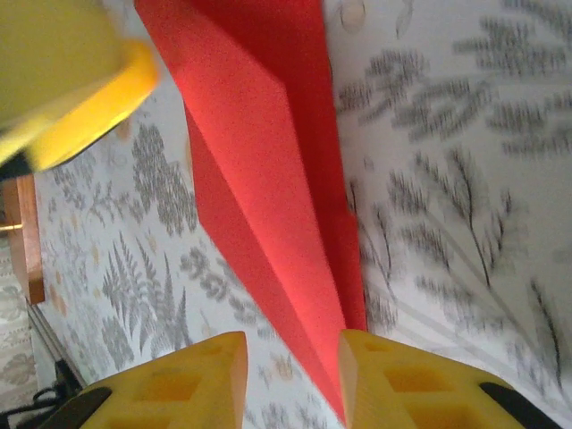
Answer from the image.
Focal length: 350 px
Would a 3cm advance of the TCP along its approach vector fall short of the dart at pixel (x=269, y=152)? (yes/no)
yes
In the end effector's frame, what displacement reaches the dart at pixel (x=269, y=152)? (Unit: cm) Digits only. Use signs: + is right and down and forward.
(-0.8, -3.6, 6.4)
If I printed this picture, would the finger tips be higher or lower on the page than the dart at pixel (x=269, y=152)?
lower
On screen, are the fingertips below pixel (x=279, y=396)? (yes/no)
no
